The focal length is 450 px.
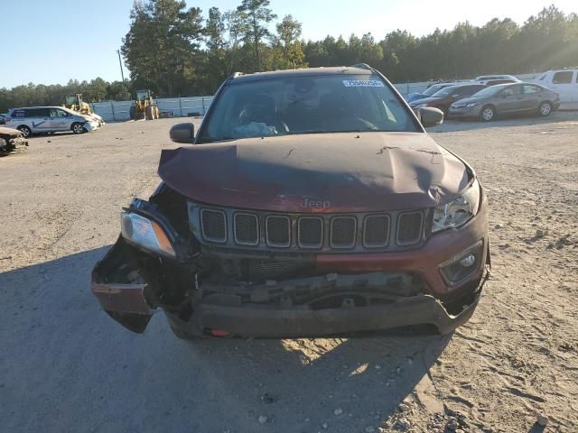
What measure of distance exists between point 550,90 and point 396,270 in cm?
2005

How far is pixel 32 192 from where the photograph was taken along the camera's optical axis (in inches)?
335

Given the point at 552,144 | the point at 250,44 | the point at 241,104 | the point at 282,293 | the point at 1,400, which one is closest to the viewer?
the point at 282,293

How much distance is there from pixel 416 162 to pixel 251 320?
1308mm

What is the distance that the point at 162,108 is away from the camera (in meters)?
48.6

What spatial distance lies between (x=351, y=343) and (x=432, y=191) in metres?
1.22

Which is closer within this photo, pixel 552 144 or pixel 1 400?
pixel 1 400

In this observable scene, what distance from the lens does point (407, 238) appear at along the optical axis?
235cm

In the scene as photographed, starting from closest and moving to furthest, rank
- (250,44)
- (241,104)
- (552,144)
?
(241,104) → (552,144) → (250,44)

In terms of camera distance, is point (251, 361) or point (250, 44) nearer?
point (251, 361)

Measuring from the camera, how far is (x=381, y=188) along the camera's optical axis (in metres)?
2.33

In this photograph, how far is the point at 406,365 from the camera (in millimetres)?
2764

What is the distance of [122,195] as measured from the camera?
7.61 metres

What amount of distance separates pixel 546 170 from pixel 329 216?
23.5 feet

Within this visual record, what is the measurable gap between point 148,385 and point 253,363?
64 centimetres

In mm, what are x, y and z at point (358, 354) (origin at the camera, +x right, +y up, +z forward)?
(450, -885, 2900)

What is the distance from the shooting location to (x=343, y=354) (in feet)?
9.53

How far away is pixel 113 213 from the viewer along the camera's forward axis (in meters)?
6.39

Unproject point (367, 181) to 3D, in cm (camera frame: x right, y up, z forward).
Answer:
(41, 18, 236)

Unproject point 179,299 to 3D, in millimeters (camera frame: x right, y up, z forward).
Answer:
(-581, -443, 2391)

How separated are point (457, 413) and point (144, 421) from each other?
5.40 ft

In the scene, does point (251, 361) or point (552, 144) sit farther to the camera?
point (552, 144)

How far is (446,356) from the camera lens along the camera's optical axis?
9.25ft
